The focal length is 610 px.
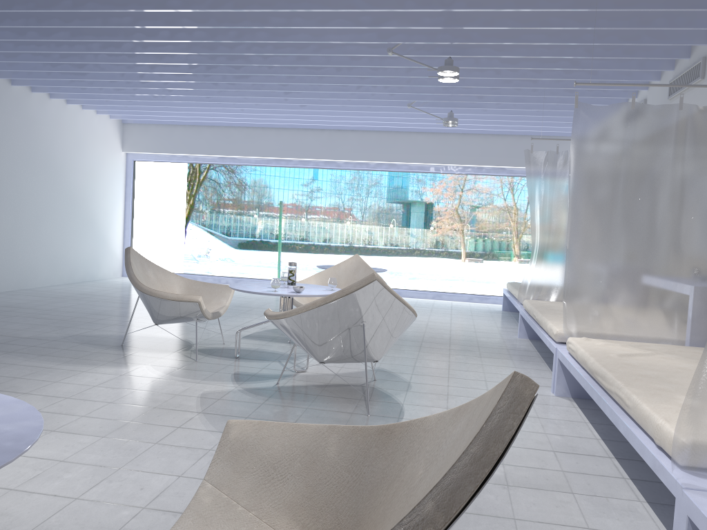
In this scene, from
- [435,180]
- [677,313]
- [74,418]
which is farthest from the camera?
[435,180]

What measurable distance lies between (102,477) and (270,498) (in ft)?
3.85

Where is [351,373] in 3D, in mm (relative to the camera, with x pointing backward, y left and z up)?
(-4177, 12, -742)

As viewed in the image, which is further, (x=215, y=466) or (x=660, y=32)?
(x=660, y=32)

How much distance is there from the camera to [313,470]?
4.85 feet

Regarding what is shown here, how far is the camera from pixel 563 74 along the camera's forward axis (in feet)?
18.3

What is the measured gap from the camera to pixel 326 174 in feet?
36.1

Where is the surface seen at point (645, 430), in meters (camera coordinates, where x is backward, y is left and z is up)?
(-2.27, -1.08, -0.61)

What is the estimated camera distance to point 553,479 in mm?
2530

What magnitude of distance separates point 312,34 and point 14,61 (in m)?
3.29

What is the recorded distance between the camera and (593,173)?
382cm

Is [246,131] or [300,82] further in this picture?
[246,131]

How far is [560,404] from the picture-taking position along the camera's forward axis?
370 cm

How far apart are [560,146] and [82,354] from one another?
271 inches

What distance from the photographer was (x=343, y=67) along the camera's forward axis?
589 centimetres

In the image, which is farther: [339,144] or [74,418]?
[339,144]

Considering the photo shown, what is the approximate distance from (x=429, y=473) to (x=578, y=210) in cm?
306

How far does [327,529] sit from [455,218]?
31.5 feet

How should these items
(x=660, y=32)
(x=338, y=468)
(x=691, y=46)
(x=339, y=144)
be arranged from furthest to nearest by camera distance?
(x=339, y=144) → (x=691, y=46) → (x=660, y=32) → (x=338, y=468)

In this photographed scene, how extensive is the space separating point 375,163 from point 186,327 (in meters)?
4.57

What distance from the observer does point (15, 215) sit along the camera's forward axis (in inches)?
294

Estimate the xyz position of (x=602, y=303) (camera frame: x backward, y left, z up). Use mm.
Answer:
(-3855, -1567, -241)

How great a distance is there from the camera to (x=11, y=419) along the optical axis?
1.32 meters
